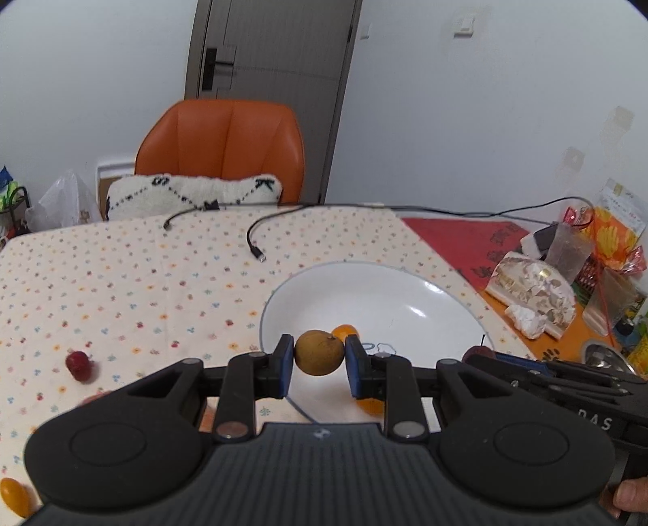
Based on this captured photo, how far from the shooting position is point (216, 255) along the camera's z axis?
35.1cm

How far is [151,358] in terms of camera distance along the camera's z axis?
21.2 centimetres

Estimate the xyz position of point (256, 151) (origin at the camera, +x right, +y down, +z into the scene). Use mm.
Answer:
(-173, -313, 740)

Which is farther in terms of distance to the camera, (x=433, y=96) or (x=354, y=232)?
(x=433, y=96)

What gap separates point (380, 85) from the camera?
1212 millimetres

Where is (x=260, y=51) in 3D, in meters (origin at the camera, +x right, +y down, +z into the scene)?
(-0.310, -1.111, 1.213)

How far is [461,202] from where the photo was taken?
93.5 centimetres

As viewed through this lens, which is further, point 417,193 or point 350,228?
point 417,193

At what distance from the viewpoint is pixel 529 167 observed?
673 millimetres

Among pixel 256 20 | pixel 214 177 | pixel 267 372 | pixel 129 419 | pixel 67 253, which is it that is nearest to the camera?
pixel 129 419

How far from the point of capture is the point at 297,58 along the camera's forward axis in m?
1.302

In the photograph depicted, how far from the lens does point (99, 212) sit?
3.981 feet

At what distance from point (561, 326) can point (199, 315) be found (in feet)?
1.423

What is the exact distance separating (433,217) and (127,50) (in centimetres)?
155.0

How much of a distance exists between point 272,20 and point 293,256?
4.844 ft

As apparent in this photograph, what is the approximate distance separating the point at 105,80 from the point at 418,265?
5.281ft

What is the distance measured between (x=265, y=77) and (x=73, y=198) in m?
1.134

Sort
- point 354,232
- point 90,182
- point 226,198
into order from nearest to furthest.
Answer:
1. point 354,232
2. point 226,198
3. point 90,182

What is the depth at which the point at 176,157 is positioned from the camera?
71.1 cm

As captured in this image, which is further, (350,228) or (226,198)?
(226,198)

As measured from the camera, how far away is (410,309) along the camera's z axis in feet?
0.979

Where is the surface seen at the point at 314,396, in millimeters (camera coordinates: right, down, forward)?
(-5, 91, 205)

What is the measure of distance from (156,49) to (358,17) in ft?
3.573
